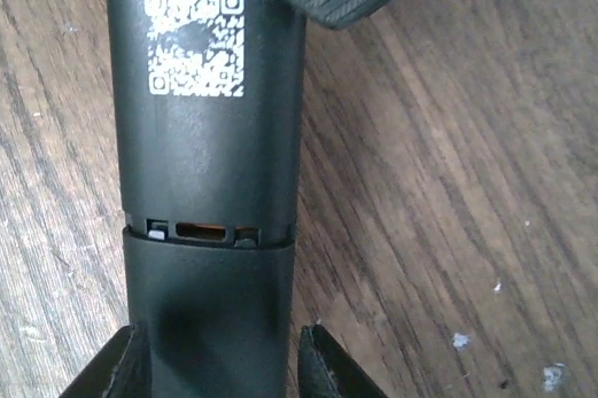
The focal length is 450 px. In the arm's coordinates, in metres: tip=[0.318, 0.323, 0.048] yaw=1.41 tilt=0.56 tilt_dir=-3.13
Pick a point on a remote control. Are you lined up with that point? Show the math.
Remote control: pixel (204, 146)
Spot straight below the gripper: (244, 350)
Offset right in the picture ≈ -0.006 m
Offset up in the picture ≈ 0.042 m
Picture right, in the arm's axes = (cos(yaw), sin(yaw)) = (cos(1.41), sin(1.41)) = (0.160, 0.987)
Picture up, in the arm's axes = (-sin(yaw), cos(yaw)) = (-0.987, 0.160)
Move = offset right × picture right + offset up × picture up = -0.006 × (0.160, 0.987) + 0.042 × (-0.987, 0.160) = (-0.042, 0.001) m
New position = tip + move = (0.318, 0.323) + (-0.042, 0.001) = (0.276, 0.324) m
Distance to move = √((-0.042)² + 0.001²) = 0.042 m
Lined up (within 0.02 m)? 0.042 ≥ 0.02, so no
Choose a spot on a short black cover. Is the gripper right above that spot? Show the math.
Short black cover: pixel (209, 342)
Spot straight below the gripper: (244, 350)
Offset right in the picture ≈ -0.007 m
Offset up in the picture ≈ 0.001 m
Picture right, in the arm's axes = (cos(yaw), sin(yaw)) = (cos(1.41), sin(1.41)) = (0.160, 0.987)
Picture up, in the arm's axes = (-sin(yaw), cos(yaw)) = (-0.987, 0.160)
Move = offset right × picture right + offset up × picture up = -0.007 × (0.160, 0.987) + 0.001 × (-0.987, 0.160) = (-0.002, -0.007) m
New position = tip + move = (0.318, 0.323) + (-0.002, -0.007) = (0.316, 0.316) m
Distance to move = √((-0.002)² + (-0.007)²) = 0.007 m
Lined up (within 0.02 m)? 0.007 < 0.02, so yes
